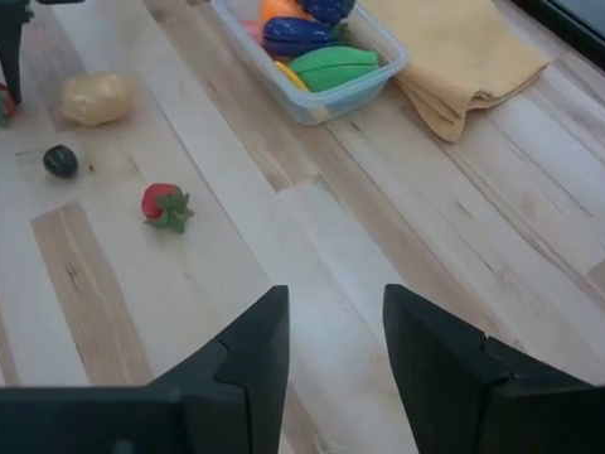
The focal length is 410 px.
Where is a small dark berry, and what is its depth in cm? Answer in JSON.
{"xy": [61, 162], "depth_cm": 31.8}
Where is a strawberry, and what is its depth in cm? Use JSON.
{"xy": [164, 202], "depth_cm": 29.6}
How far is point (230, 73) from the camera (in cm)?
40.7
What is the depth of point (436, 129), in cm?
38.1
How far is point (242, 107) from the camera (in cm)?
38.5
